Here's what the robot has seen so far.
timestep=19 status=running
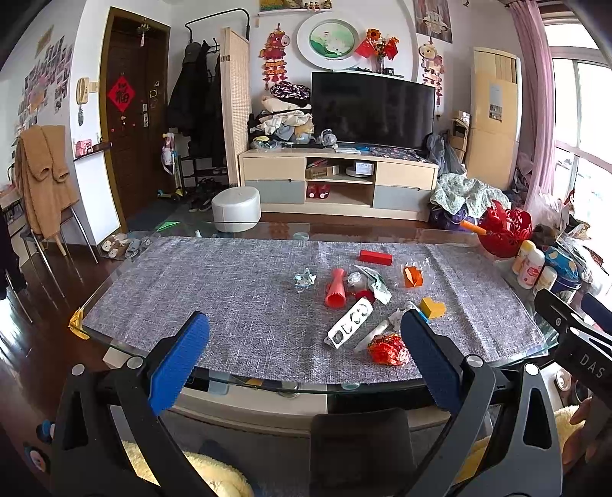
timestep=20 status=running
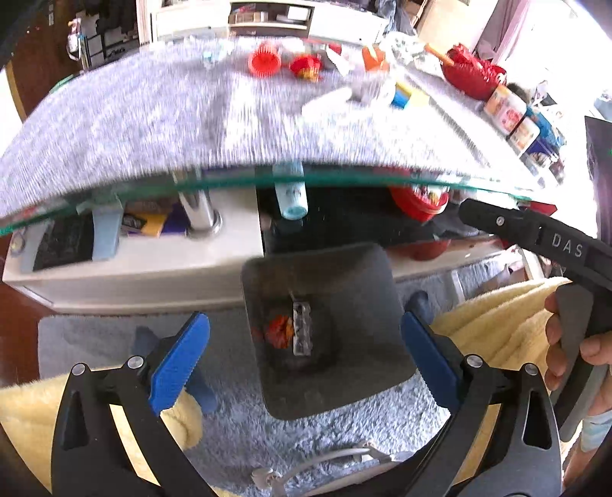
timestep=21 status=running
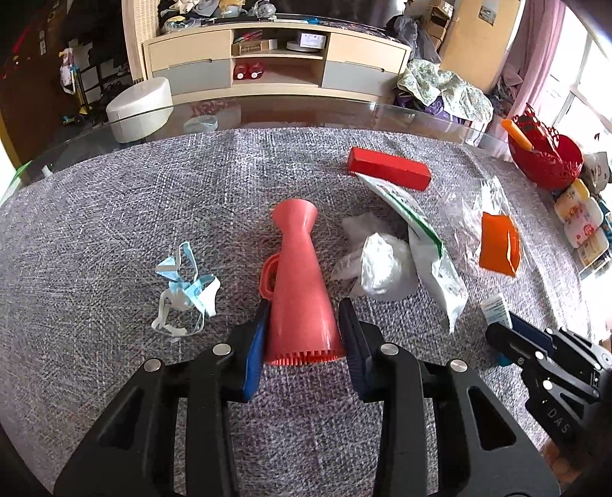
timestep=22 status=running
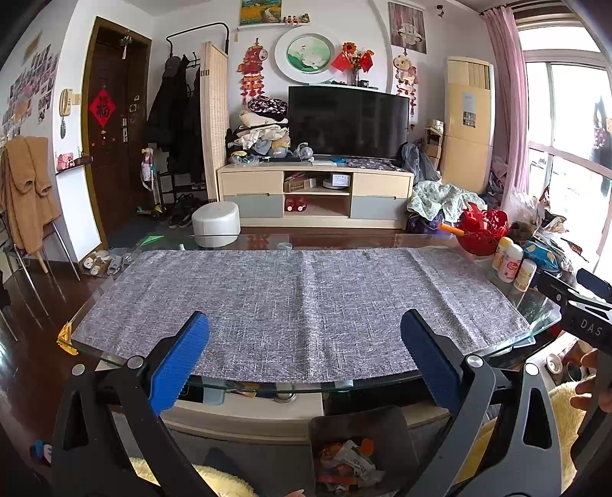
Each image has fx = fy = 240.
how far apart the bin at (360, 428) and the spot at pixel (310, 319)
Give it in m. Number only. 0.244
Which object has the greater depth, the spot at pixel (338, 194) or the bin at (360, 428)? spot at pixel (338, 194)
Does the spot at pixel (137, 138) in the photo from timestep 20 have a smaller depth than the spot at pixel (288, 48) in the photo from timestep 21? Yes.
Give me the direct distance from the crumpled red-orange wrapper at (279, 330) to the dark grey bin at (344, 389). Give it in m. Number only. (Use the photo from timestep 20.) 0.101
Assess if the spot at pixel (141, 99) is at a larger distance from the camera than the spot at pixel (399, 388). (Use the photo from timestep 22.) Yes.
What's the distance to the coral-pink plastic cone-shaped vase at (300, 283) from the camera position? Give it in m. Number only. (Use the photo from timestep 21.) 0.106
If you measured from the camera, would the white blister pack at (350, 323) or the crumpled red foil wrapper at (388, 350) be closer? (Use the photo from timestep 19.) crumpled red foil wrapper
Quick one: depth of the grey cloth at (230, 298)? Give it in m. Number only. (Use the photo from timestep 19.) 0.436
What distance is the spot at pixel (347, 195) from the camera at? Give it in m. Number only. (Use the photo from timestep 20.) 0.377
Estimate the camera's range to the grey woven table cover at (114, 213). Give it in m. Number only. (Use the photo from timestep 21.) 0.147
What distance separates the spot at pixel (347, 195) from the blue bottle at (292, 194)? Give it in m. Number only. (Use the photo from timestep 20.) 0.110
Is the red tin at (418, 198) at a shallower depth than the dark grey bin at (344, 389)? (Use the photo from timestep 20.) No.
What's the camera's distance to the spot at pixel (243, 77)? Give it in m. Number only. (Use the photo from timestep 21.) 1.061
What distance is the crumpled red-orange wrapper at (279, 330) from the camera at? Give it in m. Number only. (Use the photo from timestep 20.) 0.244
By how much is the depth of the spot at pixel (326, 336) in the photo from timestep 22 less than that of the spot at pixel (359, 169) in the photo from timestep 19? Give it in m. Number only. 1.238
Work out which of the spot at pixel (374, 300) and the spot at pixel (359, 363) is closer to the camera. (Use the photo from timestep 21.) spot at pixel (359, 363)
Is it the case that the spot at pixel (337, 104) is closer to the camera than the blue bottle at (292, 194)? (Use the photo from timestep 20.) Yes.
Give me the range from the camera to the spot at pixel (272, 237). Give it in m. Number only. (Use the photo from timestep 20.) 0.316
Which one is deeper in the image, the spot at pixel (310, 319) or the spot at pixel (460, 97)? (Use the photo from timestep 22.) spot at pixel (460, 97)
